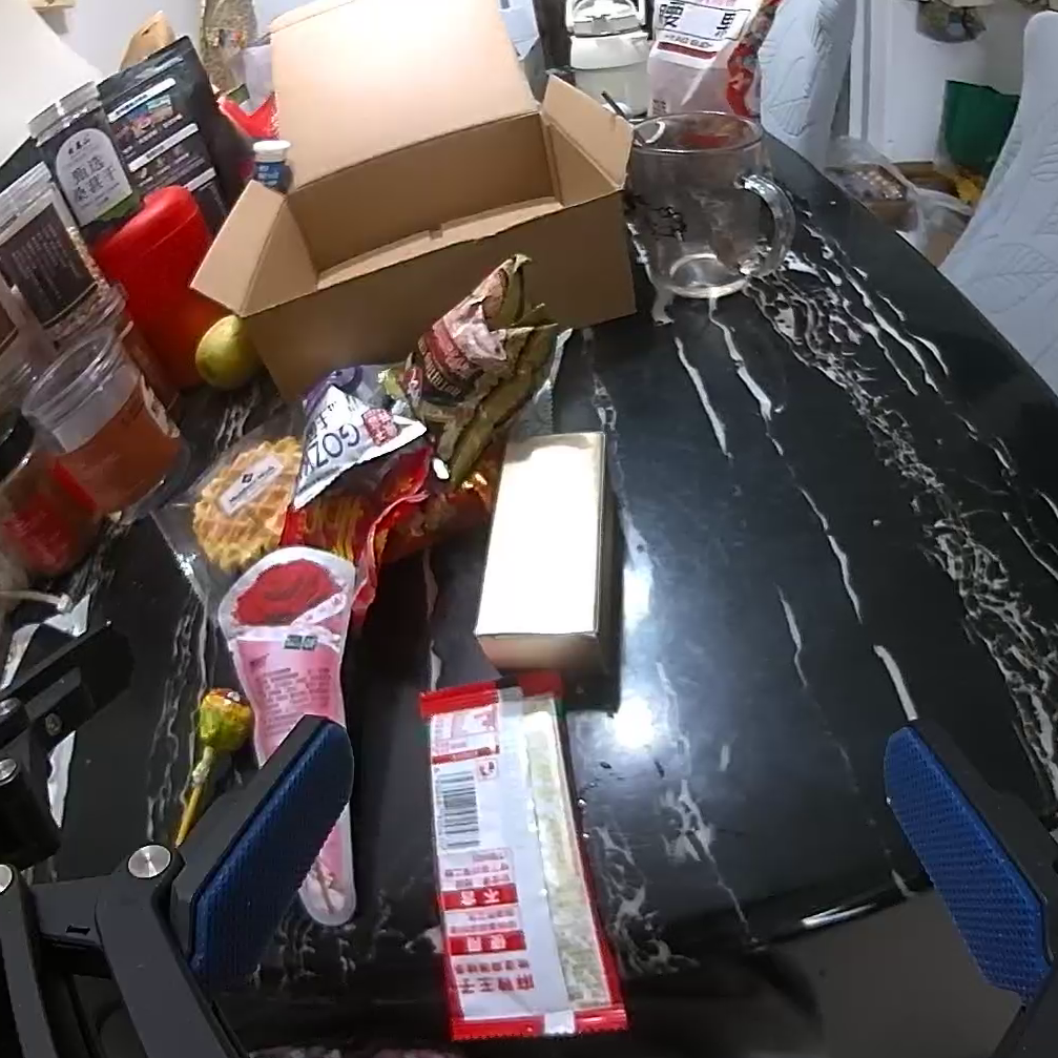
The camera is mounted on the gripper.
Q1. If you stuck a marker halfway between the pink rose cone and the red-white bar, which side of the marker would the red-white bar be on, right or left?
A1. right

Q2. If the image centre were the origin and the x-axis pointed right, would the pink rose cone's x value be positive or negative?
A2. negative

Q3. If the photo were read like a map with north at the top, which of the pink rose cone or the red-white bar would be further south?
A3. the red-white bar

